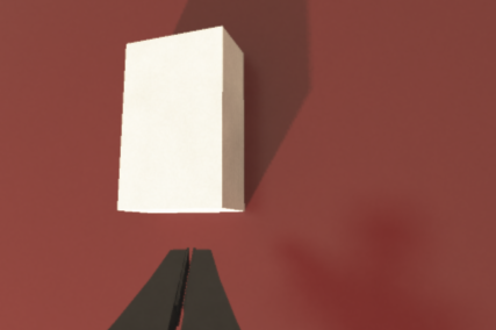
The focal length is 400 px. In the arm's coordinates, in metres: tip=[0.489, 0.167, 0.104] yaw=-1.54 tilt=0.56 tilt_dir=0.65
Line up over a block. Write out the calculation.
Block: at (182, 124)
Spot straight below the gripper: (251, 247)
Error right in the picture: about -0.019 m
Error up in the picture: about 0.045 m
Picture right, in the arm's axes = (cos(yaw), sin(yaw)) = (cos(-1.54), sin(-1.54)) = (0.031, -1.000)
Picture up, in the arm's axes = (-sin(yaw), cos(yaw)) = (1.000, 0.031)
Move = error right * picture right + error up * picture up = -0.019 * (0.031, -1.000) + 0.045 * (1.000, 0.031) = (0.044, 0.020) m
Goal = tip + move = (0.489, 0.167) + (0.044, 0.020) = (0.533, 0.187) m
Length of the move = sqrt(0.044^2 + 0.020^2) = 0.048 m
Already lined up (within 0.02 m)? 0.048 >= 0.02, so no
